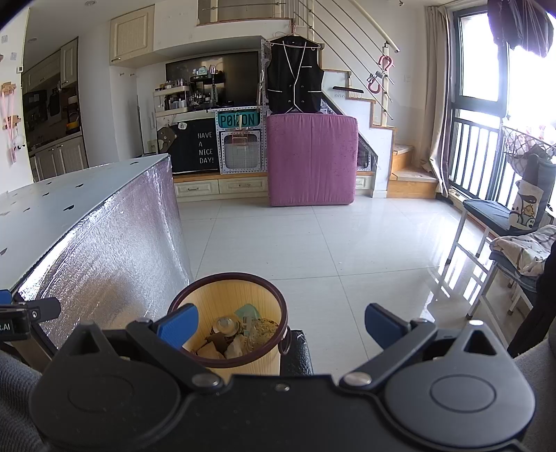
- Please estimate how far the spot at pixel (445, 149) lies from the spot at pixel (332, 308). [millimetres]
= 2222
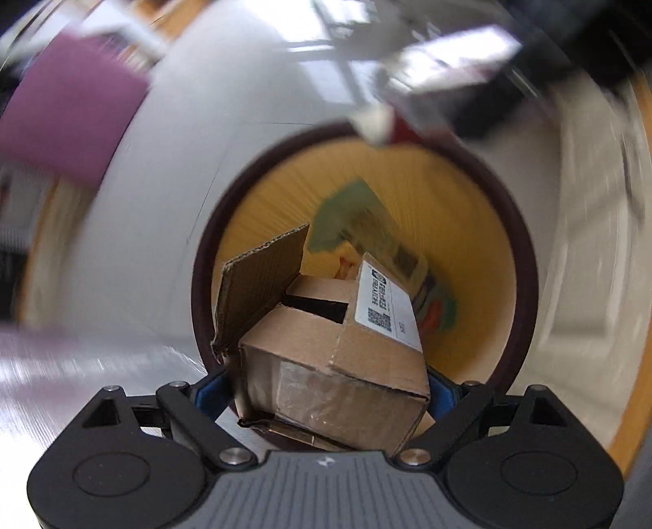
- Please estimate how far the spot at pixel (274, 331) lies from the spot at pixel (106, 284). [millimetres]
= 1305
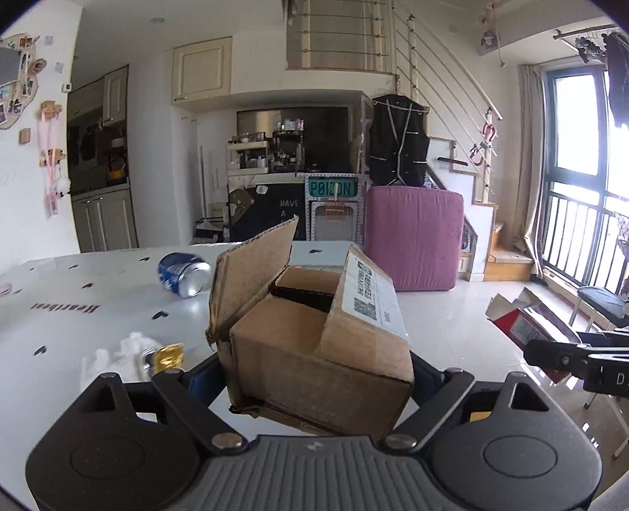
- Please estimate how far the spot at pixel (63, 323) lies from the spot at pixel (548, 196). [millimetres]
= 3359
